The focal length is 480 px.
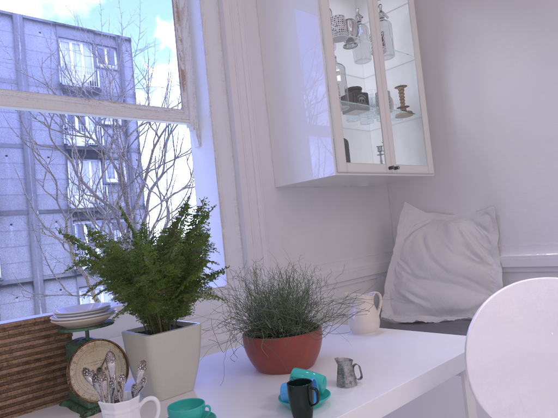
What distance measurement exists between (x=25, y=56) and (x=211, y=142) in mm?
788

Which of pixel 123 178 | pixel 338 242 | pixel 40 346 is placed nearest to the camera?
pixel 40 346

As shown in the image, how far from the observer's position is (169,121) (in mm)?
2139

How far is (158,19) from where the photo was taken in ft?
7.12

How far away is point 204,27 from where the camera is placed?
2.20 m

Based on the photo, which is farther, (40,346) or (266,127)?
(266,127)

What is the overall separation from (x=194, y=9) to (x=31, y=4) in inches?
27.6

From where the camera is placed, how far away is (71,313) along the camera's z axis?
1215 millimetres

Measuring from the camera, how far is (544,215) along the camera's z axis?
7.69 ft

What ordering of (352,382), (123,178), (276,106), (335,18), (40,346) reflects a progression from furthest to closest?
(123,178), (276,106), (335,18), (40,346), (352,382)

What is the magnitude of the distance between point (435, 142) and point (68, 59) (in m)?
1.92

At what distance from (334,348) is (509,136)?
1.55 meters

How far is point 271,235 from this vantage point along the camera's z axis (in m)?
2.30

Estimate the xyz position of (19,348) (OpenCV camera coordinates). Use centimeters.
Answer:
(-67, 36, 125)

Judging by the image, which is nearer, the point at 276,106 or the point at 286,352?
the point at 286,352

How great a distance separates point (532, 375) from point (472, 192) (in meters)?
1.60

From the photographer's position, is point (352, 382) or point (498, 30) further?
point (498, 30)

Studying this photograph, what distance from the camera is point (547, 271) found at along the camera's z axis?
2343mm

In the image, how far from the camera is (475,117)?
257 centimetres

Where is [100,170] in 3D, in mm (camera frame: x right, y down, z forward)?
(-1923, -420, 5206)

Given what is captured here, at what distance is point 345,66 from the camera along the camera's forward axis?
7.14 ft

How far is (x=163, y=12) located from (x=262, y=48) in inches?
19.2

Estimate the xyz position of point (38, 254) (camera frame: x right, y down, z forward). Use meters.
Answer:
(-2.34, 0.45, 4.70)
